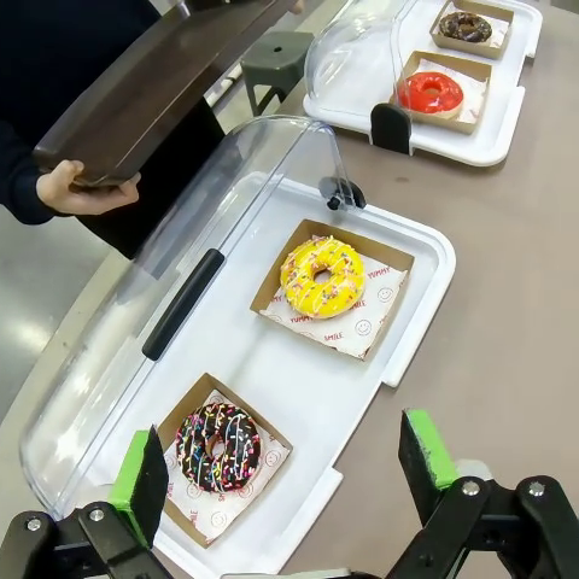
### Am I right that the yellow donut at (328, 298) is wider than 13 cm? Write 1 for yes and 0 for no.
0

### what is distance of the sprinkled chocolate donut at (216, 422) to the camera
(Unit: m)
about 0.424 m

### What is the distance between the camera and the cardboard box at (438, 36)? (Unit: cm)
about 59.1 cm

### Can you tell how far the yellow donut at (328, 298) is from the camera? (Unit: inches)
about 17.9 in

